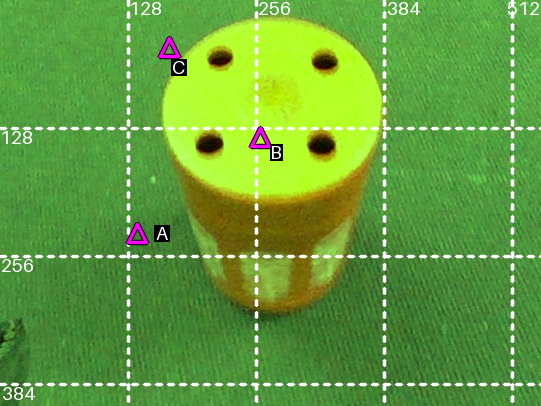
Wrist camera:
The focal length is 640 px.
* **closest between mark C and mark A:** mark A
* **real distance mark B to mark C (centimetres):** 12
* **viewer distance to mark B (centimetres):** 12
